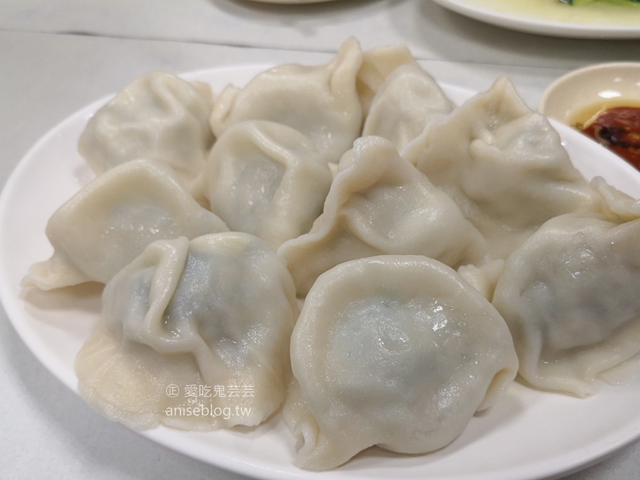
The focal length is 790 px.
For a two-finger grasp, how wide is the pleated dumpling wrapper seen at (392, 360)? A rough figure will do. 6 cm
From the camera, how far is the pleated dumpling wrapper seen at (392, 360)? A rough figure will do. 21 cm
